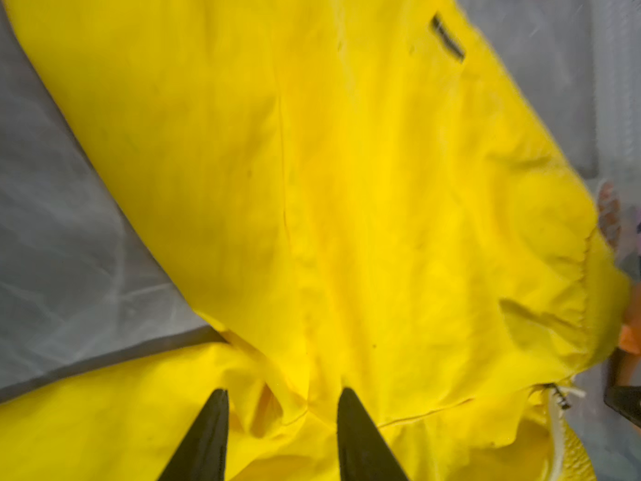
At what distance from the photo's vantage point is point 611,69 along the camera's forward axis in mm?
420

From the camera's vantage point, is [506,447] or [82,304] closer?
[82,304]

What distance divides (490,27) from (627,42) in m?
0.228

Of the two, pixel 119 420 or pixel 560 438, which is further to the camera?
pixel 560 438

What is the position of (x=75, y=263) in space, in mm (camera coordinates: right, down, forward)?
(-100, 9, 115)

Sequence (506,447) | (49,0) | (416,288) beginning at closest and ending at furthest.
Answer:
(49,0), (416,288), (506,447)

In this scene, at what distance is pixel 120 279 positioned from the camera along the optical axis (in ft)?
0.410

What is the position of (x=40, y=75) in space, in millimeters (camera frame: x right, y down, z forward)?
(-110, -61, 108)

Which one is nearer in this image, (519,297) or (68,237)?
(68,237)

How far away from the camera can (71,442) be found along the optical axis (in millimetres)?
111

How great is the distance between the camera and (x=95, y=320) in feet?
0.393

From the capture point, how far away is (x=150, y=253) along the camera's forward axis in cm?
13.2

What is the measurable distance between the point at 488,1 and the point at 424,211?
228 millimetres

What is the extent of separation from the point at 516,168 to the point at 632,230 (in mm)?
388

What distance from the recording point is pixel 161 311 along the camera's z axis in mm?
135

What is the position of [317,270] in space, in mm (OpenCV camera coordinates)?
(-3, 15, 165)

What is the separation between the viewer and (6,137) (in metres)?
0.102

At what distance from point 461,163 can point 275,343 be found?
0.638 feet

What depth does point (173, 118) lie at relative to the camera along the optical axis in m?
0.129

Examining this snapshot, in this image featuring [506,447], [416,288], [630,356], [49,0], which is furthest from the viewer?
[630,356]

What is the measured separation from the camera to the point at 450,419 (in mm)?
235

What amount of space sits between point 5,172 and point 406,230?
0.206 m

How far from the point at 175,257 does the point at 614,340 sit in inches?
17.66
